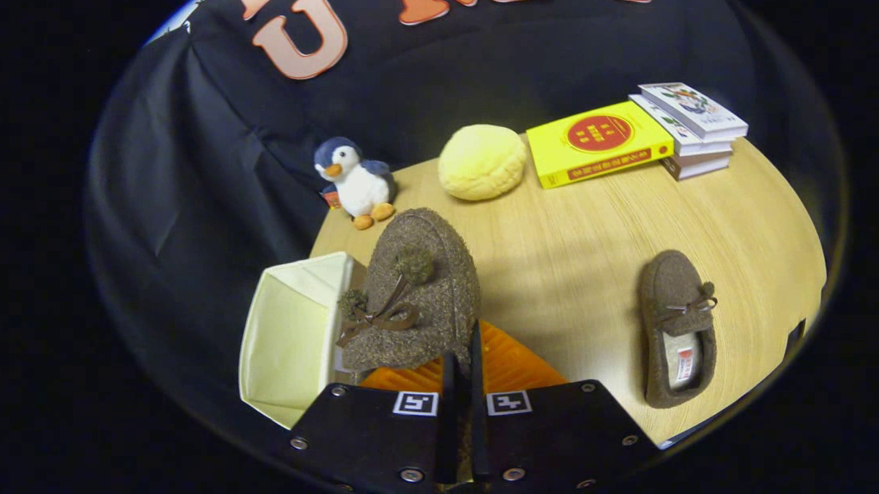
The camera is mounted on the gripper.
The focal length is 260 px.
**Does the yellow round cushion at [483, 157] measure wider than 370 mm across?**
no

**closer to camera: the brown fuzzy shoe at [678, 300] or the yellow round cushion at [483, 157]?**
Pretty sure it's the brown fuzzy shoe.

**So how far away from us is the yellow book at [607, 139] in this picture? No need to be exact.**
The depth is 42 cm.

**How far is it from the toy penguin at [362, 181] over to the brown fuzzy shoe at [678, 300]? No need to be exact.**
Approximately 58 cm.

